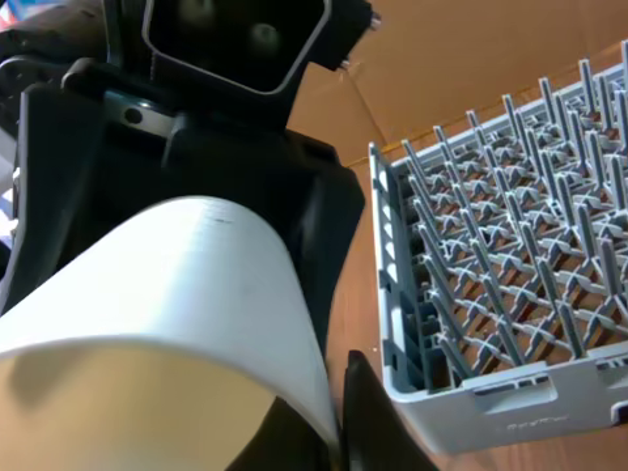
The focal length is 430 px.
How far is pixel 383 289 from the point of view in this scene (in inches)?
18.42

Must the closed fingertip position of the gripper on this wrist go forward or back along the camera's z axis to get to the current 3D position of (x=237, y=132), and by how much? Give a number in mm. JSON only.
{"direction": "forward", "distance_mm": 49}

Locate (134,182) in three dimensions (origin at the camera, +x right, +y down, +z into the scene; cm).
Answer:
(-5.7, -1.7, 13.5)

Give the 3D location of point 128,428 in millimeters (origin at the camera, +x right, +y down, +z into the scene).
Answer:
(-45, 47, 105)

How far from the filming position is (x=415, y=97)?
2.566 feet

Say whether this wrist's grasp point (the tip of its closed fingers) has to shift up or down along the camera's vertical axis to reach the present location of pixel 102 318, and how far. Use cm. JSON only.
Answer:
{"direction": "up", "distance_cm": 2.2}

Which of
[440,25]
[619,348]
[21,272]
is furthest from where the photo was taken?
[440,25]

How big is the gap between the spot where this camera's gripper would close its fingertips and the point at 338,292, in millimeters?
558

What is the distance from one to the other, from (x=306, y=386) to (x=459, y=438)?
0.374 m

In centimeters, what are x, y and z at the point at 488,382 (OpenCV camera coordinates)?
(13.7, 11.6, 32.9)

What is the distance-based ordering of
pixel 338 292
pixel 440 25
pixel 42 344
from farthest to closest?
1. pixel 440 25
2. pixel 338 292
3. pixel 42 344

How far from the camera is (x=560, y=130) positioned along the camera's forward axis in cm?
59.1

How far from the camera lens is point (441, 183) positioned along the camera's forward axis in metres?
0.671

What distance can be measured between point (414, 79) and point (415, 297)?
1.423 ft

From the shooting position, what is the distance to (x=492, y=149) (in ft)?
2.055

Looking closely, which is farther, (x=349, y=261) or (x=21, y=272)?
(x=349, y=261)

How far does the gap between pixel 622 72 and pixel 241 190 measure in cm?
69.5

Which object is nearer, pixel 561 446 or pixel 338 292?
pixel 561 446

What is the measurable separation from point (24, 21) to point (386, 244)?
432 mm

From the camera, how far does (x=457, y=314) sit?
499mm

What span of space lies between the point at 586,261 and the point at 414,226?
236mm

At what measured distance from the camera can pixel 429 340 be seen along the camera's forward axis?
0.475 metres

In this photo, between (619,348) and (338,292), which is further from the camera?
(338,292)

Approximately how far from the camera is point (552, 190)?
1.753 ft

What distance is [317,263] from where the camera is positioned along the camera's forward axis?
14.0 centimetres

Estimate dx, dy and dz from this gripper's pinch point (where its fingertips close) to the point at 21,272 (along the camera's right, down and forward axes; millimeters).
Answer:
(-70, -26, 4)

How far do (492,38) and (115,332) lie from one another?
80.3 centimetres
